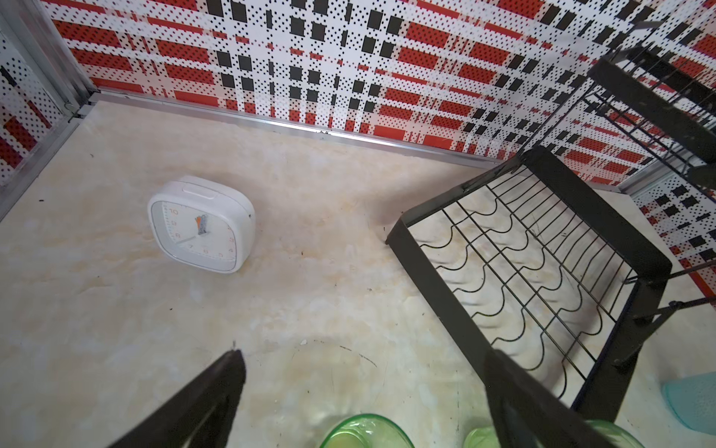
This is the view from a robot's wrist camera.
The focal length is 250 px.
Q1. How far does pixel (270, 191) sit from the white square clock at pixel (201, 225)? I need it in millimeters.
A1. 130 millimeters.

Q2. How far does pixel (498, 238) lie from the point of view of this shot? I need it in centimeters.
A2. 43.6 centimeters.

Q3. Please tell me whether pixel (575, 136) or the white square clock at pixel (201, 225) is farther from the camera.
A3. Pixel (575, 136).

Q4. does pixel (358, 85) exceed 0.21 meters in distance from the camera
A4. Yep.

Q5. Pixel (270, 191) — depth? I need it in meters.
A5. 0.370 meters.

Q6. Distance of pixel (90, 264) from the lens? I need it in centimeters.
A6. 26.6 centimeters.

